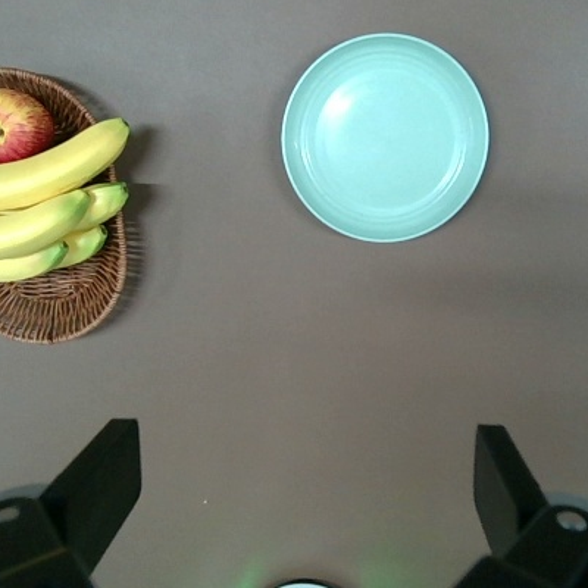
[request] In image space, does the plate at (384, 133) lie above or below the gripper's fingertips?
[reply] Above.
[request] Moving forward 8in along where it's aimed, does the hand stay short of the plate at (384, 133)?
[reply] Yep.
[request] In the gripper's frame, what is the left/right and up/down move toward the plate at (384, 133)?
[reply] Right 49mm, up 134mm.
